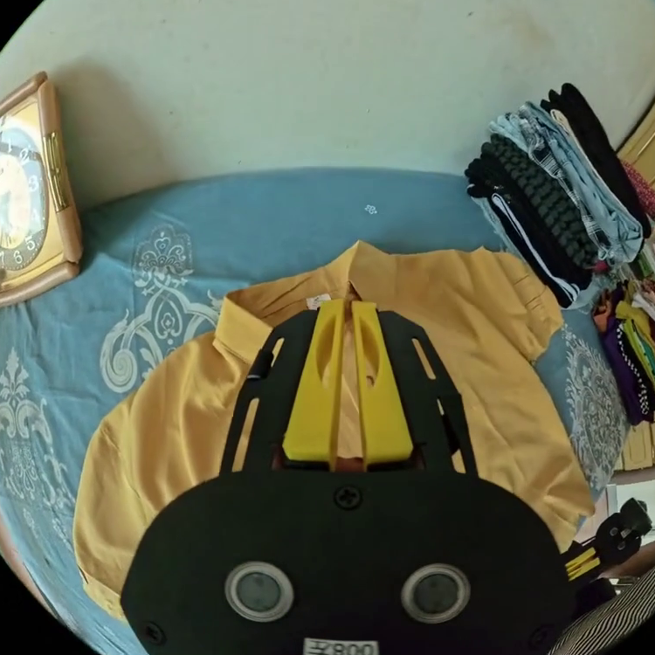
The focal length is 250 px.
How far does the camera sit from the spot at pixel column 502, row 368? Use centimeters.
approx. 36.1 cm
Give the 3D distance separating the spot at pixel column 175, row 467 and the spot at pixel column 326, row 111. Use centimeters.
approx. 65.1 cm
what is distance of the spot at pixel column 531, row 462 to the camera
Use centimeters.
approx. 30.8 cm
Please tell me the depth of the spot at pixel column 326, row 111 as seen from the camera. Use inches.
approx. 14.8 in
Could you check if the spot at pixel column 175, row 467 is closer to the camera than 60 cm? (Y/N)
Y
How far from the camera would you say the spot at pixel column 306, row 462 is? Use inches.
approx. 2.5 in
